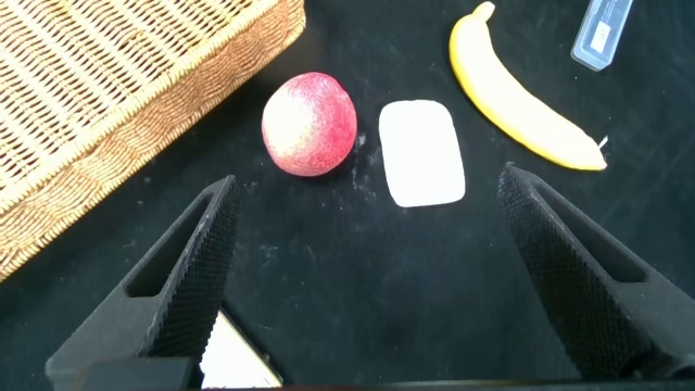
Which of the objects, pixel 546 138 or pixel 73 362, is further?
pixel 546 138

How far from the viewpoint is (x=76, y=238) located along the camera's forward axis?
0.815 ft

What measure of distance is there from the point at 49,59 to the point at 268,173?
0.611 feet

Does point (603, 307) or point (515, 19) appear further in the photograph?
point (515, 19)

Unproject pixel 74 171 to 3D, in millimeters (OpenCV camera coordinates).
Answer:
(-159, -14, 208)

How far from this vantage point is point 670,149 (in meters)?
0.341

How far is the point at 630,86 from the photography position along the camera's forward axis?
34.9 cm

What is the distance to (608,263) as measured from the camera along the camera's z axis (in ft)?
0.265

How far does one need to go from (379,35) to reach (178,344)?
0.309 meters

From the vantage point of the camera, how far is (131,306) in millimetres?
70

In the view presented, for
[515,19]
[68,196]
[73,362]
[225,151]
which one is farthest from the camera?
[515,19]

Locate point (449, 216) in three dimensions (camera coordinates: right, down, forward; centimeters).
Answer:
(9.0, 1.9, 29.2)

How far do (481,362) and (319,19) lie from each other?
1.043ft

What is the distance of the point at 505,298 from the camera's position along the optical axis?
11.21 inches

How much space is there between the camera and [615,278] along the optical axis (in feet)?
0.258

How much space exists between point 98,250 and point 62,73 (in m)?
0.138

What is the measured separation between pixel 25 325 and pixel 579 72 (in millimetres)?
507

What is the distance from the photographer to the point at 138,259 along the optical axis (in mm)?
251

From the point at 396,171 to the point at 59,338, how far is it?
10.42 inches

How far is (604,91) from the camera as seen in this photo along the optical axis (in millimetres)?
344

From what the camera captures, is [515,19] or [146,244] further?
[515,19]

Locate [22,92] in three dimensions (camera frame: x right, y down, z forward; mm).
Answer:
(-234, -75, 256)

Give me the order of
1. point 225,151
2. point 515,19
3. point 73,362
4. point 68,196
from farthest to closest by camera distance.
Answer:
point 515,19, point 225,151, point 68,196, point 73,362
